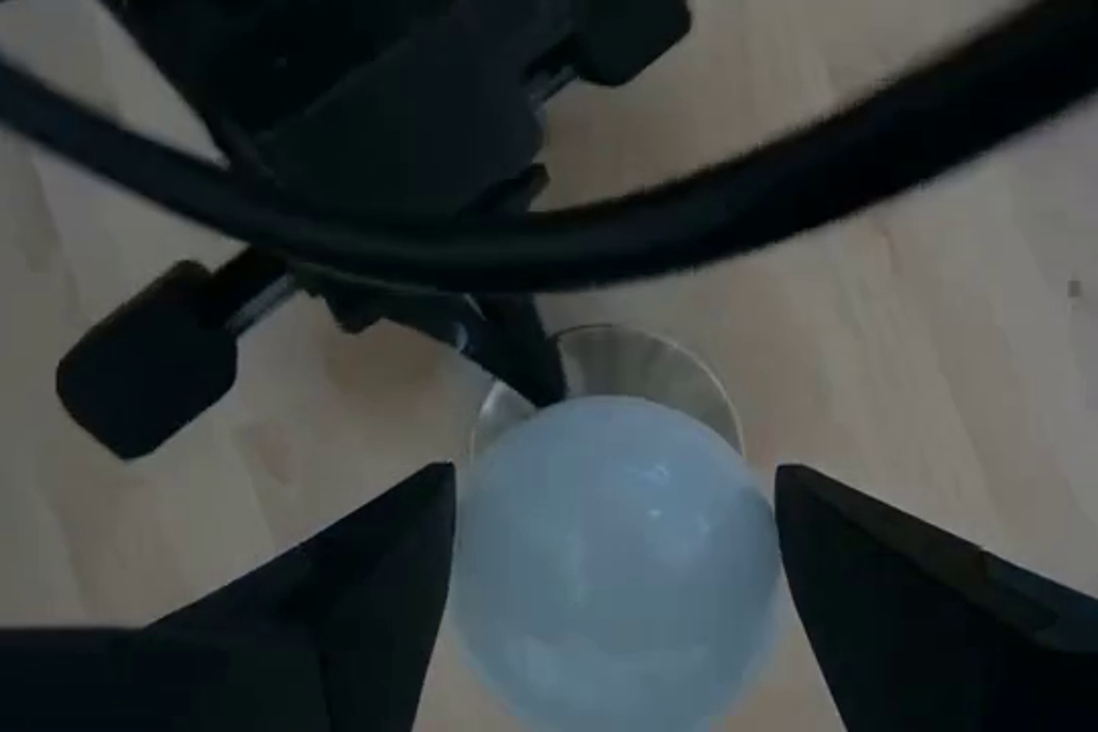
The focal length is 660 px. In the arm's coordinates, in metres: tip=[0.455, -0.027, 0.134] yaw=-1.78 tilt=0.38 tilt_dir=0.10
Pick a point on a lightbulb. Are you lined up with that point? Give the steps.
Lightbulb: pixel (613, 533)
Spot straight below the gripper: (615, 482)
Error right in the picture ≈ -0.001 m
Error up in the picture ≈ -0.007 m
Picture right, in the arm's axes = (cos(yaw), sin(yaw)) = (cos(-1.78), sin(-1.78)) = (-0.208, -0.978)
Picture up, in the arm's axes = (-sin(yaw), cos(yaw)) = (0.978, -0.208)
Move = error right × picture right + error up × picture up = -0.001 × (-0.208, -0.978) + (-0.007) × (0.978, -0.208) = (-0.007, 0.002) m
Goal = tip + move = (0.455, -0.027) + (-0.007, 0.002) = (0.448, -0.025) m
Length of the move = √((-0.007)² + 0.002²) = 0.007 m
Lined up (within 0.02 m)? 0.007 < 0.02, so yes
